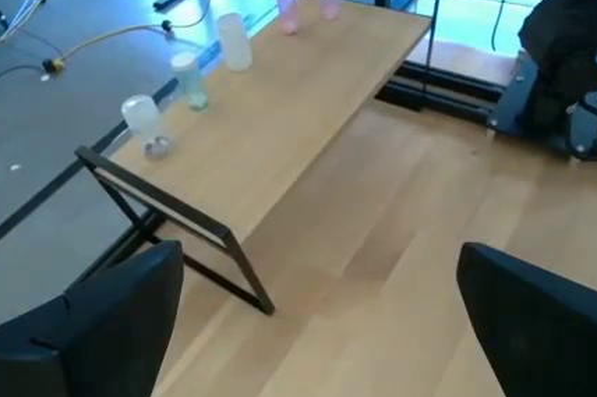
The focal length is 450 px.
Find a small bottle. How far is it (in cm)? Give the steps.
Location: (186, 67)
Edges: (180, 53), (201, 109)
Apparent span = √((201 - 180)² + (109 - 53)²) = 60 px
Real span ≈ 6.7 cm
Depth = focal length × real span / apparent span = 450 × 6.7 / 60 = 50.2 cm
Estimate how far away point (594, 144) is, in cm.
56.2
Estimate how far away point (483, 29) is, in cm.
226.1
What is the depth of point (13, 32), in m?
2.92
